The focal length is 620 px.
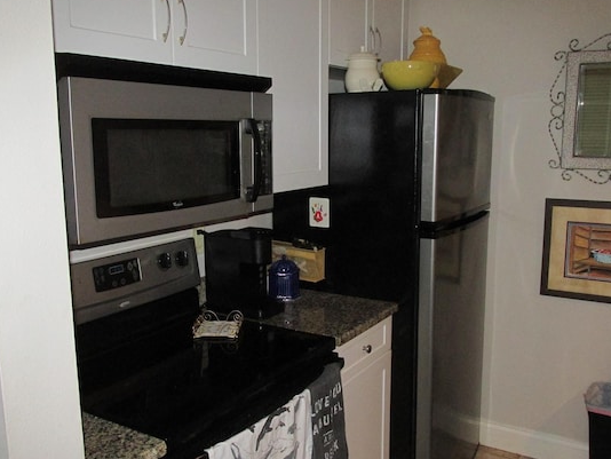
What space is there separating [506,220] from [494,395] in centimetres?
86

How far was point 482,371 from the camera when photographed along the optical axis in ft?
9.66

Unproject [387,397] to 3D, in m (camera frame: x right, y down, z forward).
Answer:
(0.31, 0.64, 2.35)

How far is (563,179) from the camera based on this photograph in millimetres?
2680

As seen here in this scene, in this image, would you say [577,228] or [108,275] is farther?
[577,228]

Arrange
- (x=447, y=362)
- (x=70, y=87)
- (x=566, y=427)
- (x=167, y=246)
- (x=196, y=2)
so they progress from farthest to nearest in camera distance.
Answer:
1. (x=566, y=427)
2. (x=447, y=362)
3. (x=167, y=246)
4. (x=196, y=2)
5. (x=70, y=87)

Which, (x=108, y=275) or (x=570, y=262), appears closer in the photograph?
(x=108, y=275)

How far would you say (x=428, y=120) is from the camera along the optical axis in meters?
2.15

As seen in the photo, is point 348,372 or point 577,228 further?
point 577,228

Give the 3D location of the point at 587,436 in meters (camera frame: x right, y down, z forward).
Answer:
(1.28, 0.94, 2.79)

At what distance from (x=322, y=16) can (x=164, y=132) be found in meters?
0.91

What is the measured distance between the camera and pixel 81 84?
4.27 ft

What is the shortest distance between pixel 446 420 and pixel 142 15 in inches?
73.7

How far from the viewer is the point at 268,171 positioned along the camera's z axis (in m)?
1.83

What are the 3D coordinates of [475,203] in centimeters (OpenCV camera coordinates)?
(70, -11, 254)

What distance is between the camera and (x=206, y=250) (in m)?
2.10

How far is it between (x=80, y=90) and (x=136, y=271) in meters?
0.72

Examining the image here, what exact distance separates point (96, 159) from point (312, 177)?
1027mm

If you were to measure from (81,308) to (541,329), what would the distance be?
80.8 inches

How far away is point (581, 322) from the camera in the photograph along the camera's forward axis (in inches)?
108

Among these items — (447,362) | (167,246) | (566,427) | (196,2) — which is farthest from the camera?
(566,427)

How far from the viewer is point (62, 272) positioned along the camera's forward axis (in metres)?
0.93

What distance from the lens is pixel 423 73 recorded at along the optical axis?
7.56 feet
